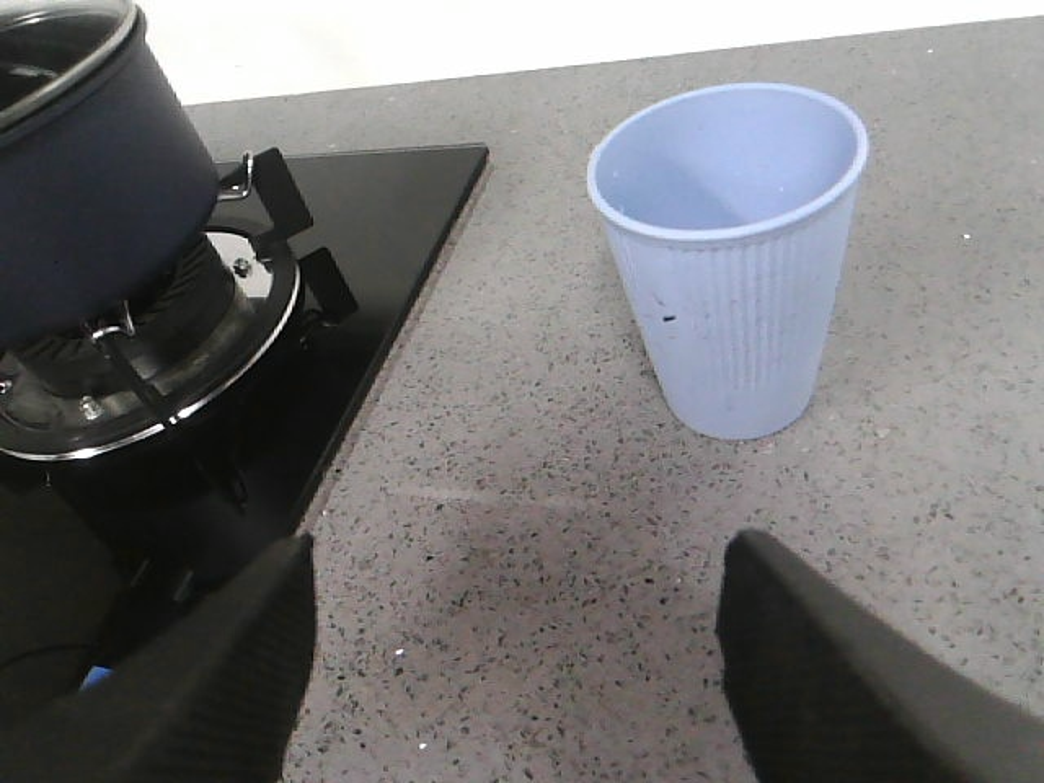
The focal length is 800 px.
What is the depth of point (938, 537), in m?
0.260
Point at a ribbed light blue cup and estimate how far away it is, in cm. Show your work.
Location: (723, 188)
Edge pixels: (672, 408), (745, 83)
Size in the image = sqrt((745 - 672)^2 + (408 - 83)^2) = 333 px
Physical size ≈ 11.8 cm
Distance from the camera = focal length * physical size / size in the image = 800 * 11.8 / 333 = 28.3 cm
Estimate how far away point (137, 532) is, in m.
0.338
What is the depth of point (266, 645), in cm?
9.3
